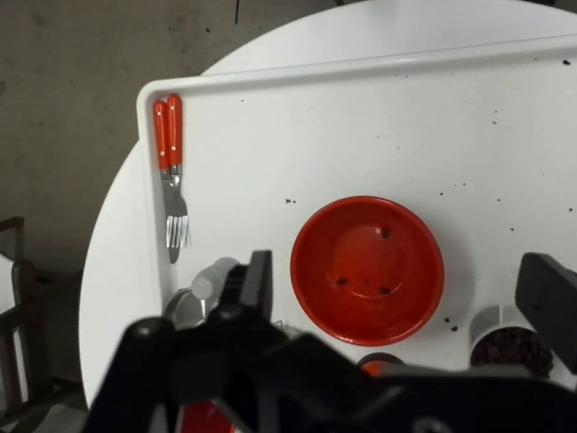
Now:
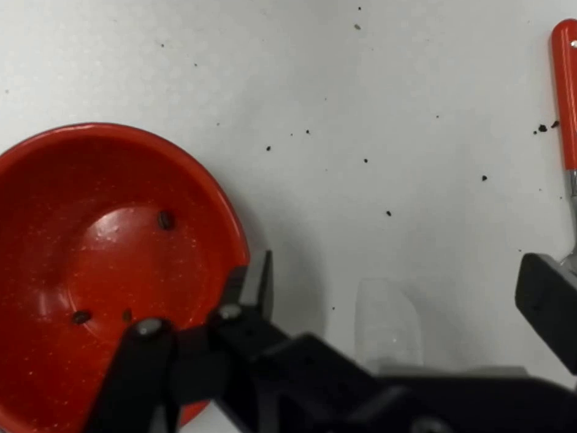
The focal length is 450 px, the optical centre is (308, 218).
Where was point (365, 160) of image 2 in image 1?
[498, 200]
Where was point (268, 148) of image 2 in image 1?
[441, 193]
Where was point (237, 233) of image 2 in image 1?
[434, 247]
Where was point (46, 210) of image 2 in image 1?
[327, 230]
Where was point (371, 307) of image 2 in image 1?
[501, 279]
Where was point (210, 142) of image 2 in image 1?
[408, 190]
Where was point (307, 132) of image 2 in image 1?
[464, 184]
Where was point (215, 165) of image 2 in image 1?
[411, 203]
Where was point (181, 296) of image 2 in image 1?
[394, 272]
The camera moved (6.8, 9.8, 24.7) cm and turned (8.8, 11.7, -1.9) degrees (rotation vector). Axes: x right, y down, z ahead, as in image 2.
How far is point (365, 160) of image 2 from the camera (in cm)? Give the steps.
Match in image 1: (498, 200)
Lens distortion: small
Without the rotation = (498, 200) rotated by (-8.8, -11.7, 1.9) degrees = (397, 273)
Disparity in y = 273 - 160 = 113 px
Pixels from centre = 273 - 218 = 55 px
Depth = (focal length × move down - pixels from centre × move ahead) / disparity = (450 × 9.8 - 55 × 24.7) / 113 = (4410 - 1358.5) / 113 = 3051.5 / 113 = 27.0 cm
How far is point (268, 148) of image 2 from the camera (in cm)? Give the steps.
Match in image 1: (441, 193)
Lens distortion: small
Without the rotation = (441, 193) rotated by (-8.8, -11.7, 1.9) degrees = (345, 265)
Disparity in y = 265 - 148 = 117 px
Pixels from centre = 265 - 218 = 47 px
Depth = (focal length × move down - pixels from centre × move ahead) / disparity = (450 × 9.8 - 47 × 24.7) / 117 = (4410 - 1160.9) / 117 = 3249.1 / 117 = 27.8 cm
